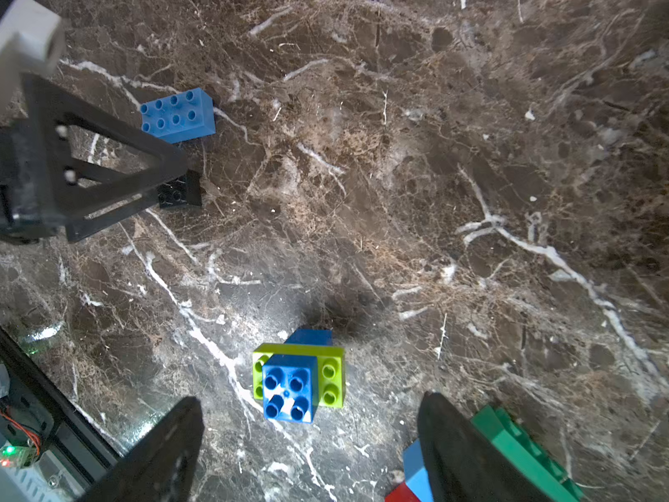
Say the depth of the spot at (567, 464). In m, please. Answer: 0.22 metres.
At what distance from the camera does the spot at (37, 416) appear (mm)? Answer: 290 millimetres.
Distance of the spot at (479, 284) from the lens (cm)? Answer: 23 centimetres.
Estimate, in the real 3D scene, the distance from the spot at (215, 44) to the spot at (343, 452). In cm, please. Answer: 37 centimetres.
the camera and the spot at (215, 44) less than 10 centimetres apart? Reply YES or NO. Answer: NO.
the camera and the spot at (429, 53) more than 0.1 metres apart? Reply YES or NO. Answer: YES.
